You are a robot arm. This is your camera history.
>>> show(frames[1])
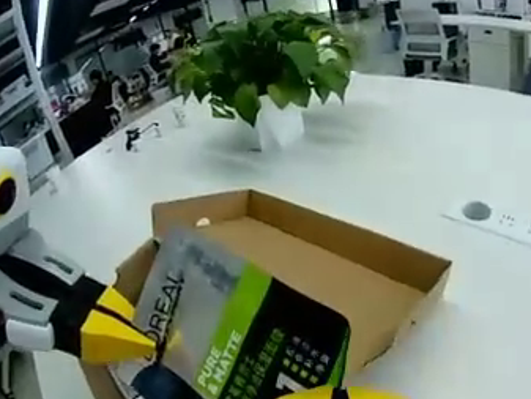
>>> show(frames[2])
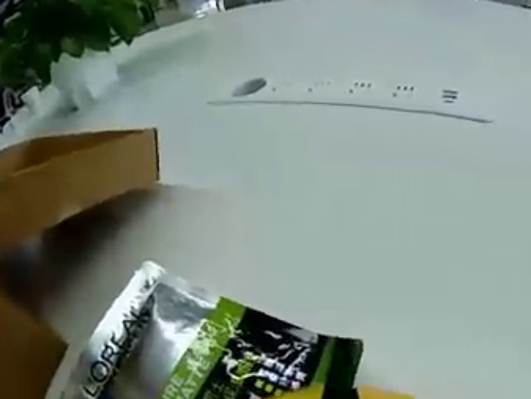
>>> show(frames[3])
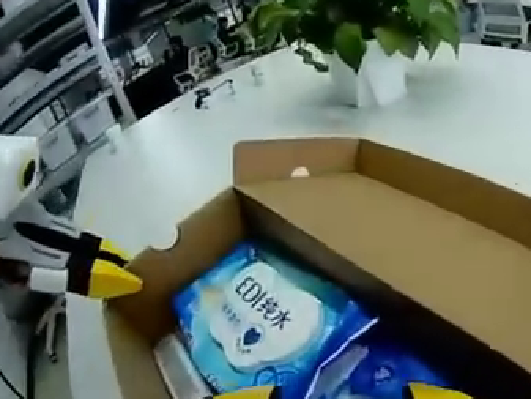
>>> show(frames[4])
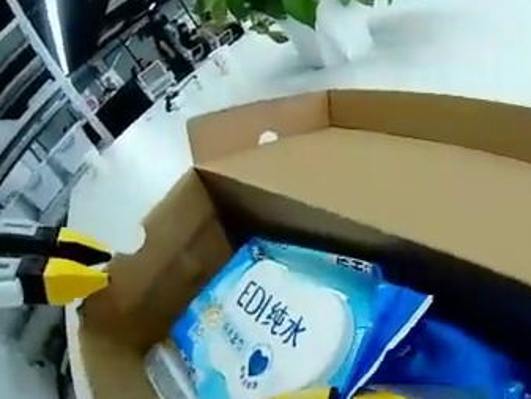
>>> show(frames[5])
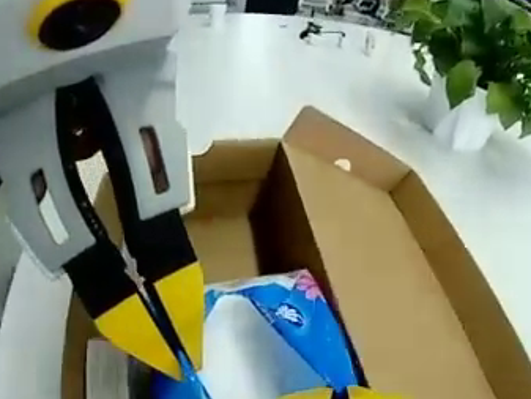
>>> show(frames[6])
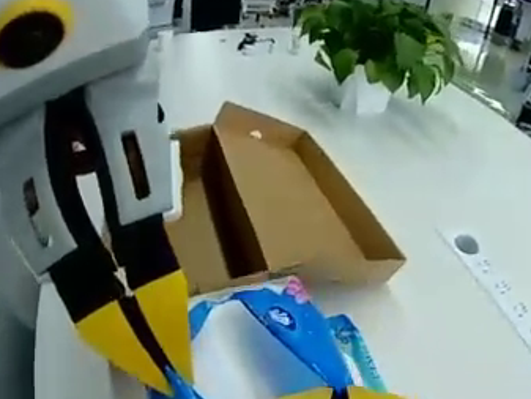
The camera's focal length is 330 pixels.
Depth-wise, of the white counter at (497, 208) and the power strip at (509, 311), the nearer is the power strip.
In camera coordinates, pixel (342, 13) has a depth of 57.1 centimetres.
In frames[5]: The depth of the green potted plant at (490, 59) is 38.0 centimetres.
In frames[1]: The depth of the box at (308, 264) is 34.6 centimetres.
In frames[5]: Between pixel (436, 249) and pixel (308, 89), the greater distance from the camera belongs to pixel (308, 89).
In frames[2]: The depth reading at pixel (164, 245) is 21.5 centimetres.
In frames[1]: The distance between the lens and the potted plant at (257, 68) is 58.0 centimetres.
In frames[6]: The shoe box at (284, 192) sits 42.1 centimetres from the camera.
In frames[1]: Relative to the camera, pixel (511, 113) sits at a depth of 59.2 centimetres.
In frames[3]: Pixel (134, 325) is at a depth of 26.5 centimetres.
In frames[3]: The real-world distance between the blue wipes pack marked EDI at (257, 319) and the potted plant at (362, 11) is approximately 46.4 centimetres.
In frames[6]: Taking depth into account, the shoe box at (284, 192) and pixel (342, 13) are 40.8 centimetres apart.
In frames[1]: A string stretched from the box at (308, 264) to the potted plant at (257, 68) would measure 39.3 centimetres.
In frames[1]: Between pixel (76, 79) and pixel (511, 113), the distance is 692.0 centimetres.
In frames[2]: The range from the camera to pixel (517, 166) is 17.4 centimetres.
